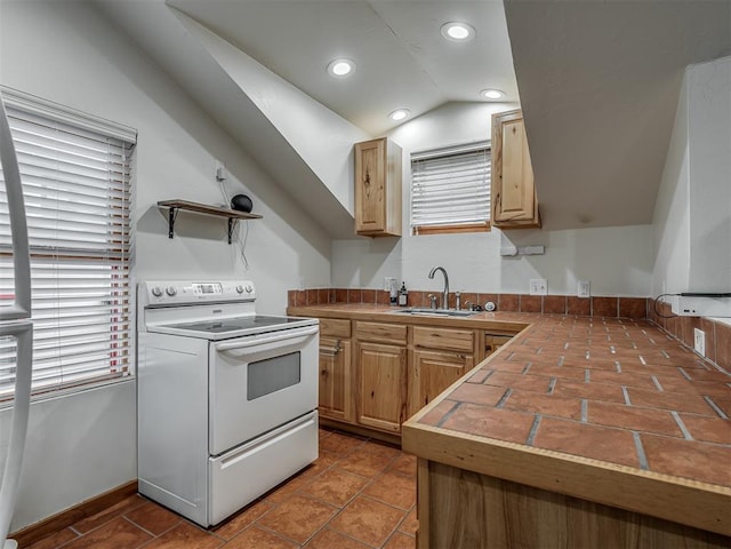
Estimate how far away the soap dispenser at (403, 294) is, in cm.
322.4
